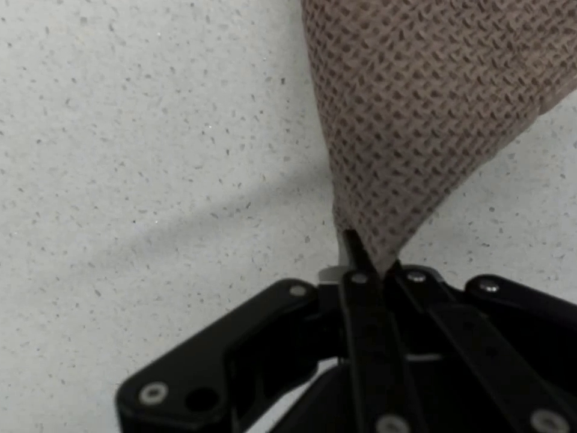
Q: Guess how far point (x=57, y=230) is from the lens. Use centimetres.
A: 24.8 centimetres
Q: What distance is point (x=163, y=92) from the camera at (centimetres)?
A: 20.8 centimetres
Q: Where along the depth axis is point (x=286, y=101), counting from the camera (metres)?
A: 0.203 metres
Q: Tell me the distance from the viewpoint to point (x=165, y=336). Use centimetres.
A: 27.3 centimetres
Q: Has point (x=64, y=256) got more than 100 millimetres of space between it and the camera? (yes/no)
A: yes
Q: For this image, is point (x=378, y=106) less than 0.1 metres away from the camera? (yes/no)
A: no
